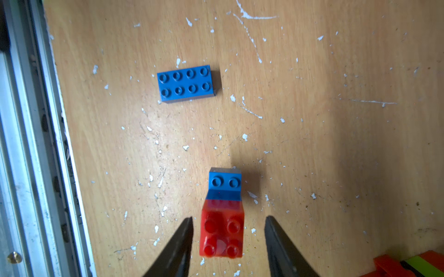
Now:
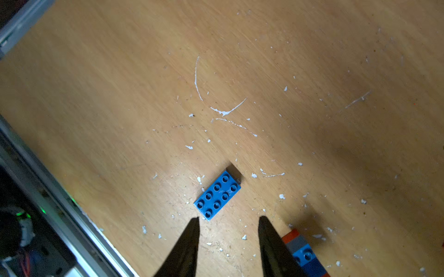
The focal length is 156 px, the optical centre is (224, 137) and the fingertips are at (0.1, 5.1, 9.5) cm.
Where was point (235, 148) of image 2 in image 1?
[232, 58]
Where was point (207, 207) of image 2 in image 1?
[168, 86]
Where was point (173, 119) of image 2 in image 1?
out of view
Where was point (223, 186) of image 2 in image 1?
[197, 77]
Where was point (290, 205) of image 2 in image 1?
[247, 150]
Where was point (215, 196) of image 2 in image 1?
[183, 81]
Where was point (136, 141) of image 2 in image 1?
out of view
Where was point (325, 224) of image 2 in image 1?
[266, 190]
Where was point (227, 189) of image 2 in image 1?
[199, 82]
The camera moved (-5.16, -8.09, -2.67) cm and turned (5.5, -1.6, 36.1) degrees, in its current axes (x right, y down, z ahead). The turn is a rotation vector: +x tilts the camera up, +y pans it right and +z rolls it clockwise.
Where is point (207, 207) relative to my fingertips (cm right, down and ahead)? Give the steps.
Same point in image 1: (168, 86)
Lens distortion: small, but non-square pixels can throw off triangulation
Estimated depth: about 21.4 cm
Right of the camera: about -2.4 cm
Down from the camera: about 9.0 cm
From the fingertips = (right, down, depth) - fingertips = (-2.4, 9.0, 21.4) - (0.1, 5.1, 9.5) = (-2.5, 3.9, 11.9) cm
Would closing now pinch that exact spot? no
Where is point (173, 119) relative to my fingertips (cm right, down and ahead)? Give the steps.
Same point in image 1: out of view, so can't triangulate
Estimated depth: about 23.7 cm
Right of the camera: about -7.8 cm
Down from the camera: about -2.5 cm
From the fingertips = (right, down, depth) - fingertips = (-7.8, -2.5, 23.7) - (0.1, 5.1, 9.5) = (-7.9, -7.6, 14.2) cm
Would closing now pinch that exact spot? no
